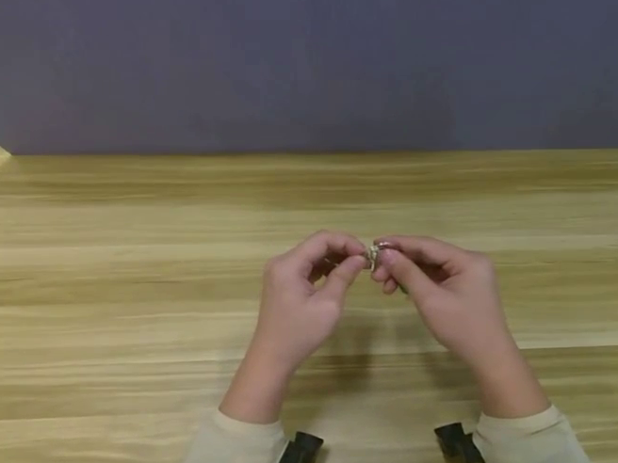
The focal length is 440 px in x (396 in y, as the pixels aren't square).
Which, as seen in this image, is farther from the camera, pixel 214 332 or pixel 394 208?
pixel 394 208

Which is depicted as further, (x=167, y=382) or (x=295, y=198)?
(x=295, y=198)

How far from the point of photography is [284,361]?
1.105 feet

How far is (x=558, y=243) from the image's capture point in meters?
0.568

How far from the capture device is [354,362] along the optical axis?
48.3cm

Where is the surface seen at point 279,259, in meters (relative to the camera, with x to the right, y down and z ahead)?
(-0.022, 0.025, 0.349)

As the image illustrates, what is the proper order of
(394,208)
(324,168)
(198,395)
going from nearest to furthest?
(198,395)
(394,208)
(324,168)

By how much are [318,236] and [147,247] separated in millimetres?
319

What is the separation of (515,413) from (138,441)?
0.351m

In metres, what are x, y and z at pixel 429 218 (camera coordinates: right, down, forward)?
(0.170, -0.021, 0.610)

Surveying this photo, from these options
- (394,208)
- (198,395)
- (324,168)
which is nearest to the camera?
(198,395)

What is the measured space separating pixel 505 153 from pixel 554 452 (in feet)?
1.783

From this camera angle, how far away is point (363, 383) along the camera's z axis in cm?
46.4

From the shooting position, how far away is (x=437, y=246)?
34.4cm

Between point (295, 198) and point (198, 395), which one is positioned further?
point (295, 198)

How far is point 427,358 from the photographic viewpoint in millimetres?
480

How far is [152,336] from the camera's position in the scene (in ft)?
1.664

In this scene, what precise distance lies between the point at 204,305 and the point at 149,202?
0.206m

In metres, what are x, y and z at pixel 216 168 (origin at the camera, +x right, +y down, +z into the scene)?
(-0.143, -0.109, 0.704)

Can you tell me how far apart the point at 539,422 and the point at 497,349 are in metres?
0.065

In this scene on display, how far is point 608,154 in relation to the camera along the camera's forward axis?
679 mm

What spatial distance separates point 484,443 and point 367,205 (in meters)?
0.379

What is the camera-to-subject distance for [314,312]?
0.340 metres
